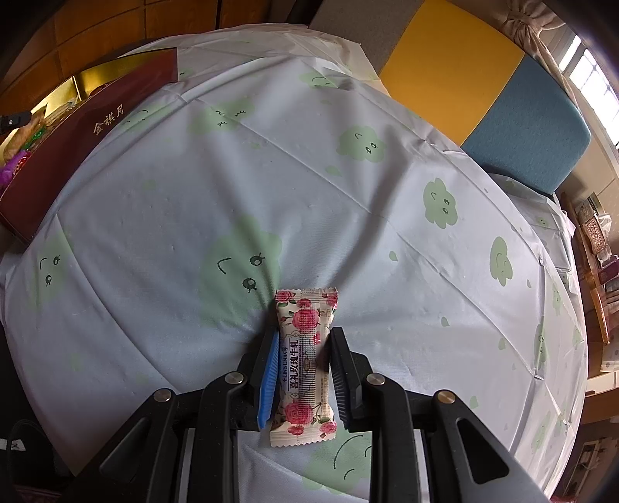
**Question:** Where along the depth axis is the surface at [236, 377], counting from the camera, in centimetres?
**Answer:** 7.7 centimetres

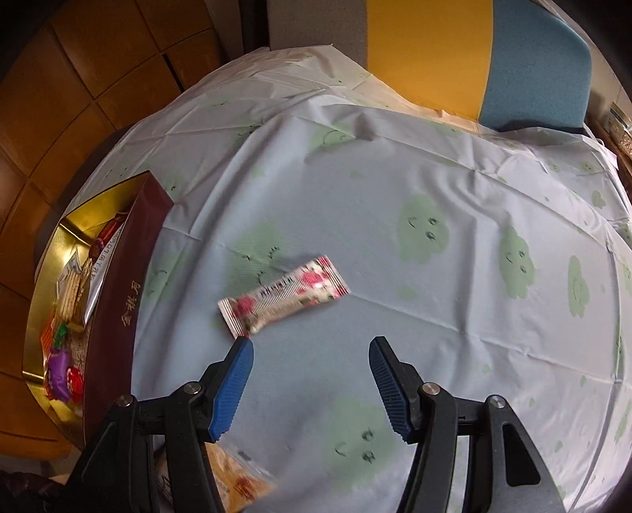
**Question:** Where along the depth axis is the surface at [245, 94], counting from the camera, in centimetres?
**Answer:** 32.3 centimetres

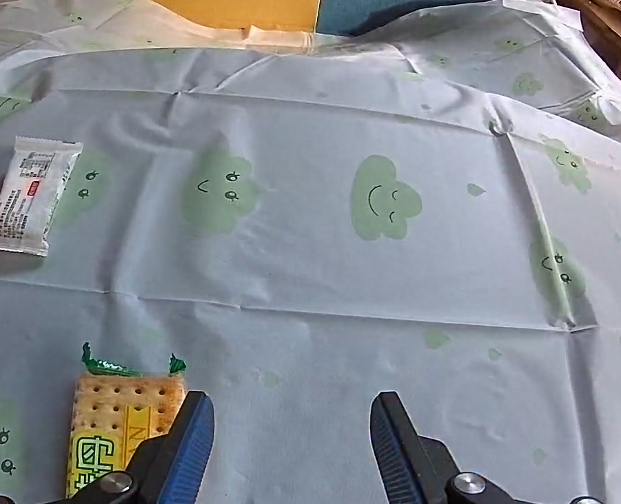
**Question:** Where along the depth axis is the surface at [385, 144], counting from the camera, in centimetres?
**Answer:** 27.9 centimetres

